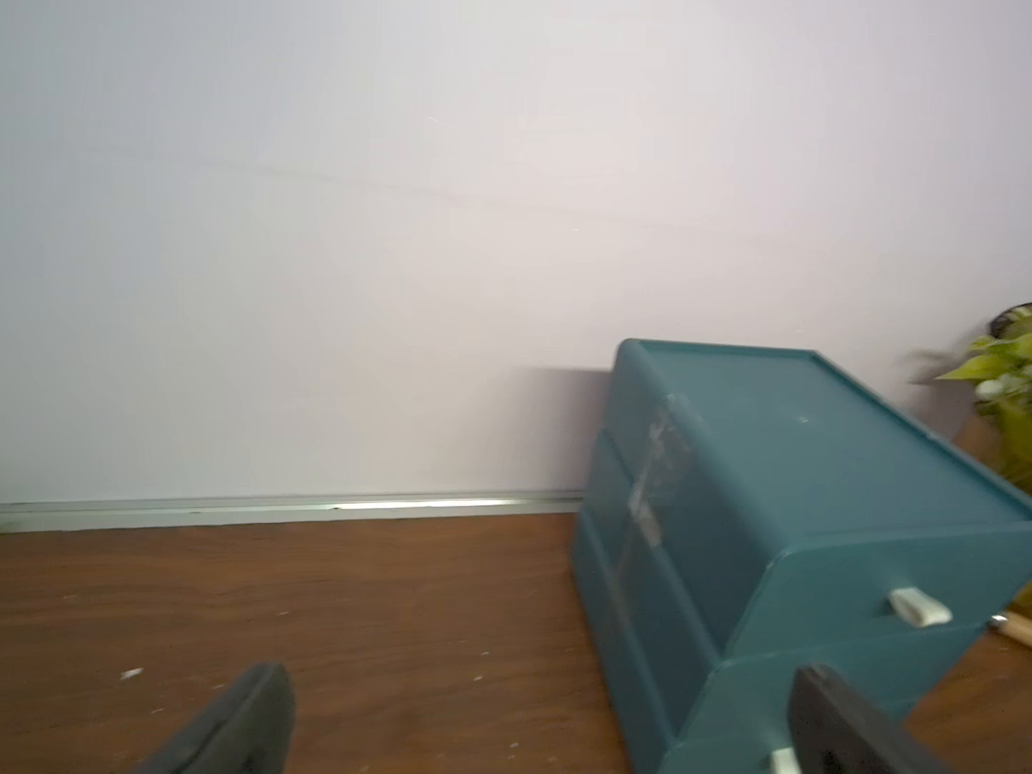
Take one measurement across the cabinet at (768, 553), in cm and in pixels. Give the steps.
Actual span: about 29.0 cm
Edge pixels: (629, 759), (876, 395)
Apparent span = sqrt((876 - 629)^2 + (759 - 395)^2) = 440 px
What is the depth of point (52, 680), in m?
0.311
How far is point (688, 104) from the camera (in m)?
0.392
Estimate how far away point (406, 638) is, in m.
0.375
